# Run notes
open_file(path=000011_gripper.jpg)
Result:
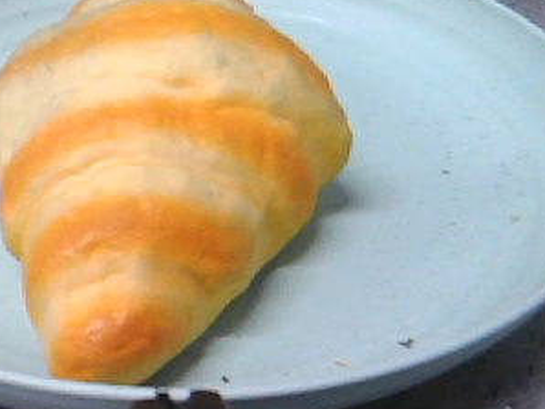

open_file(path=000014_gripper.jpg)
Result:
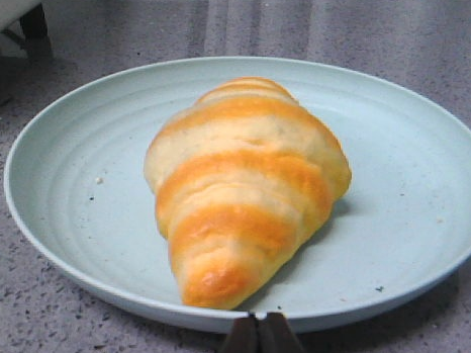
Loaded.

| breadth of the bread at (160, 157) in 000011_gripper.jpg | 0.08 meters |
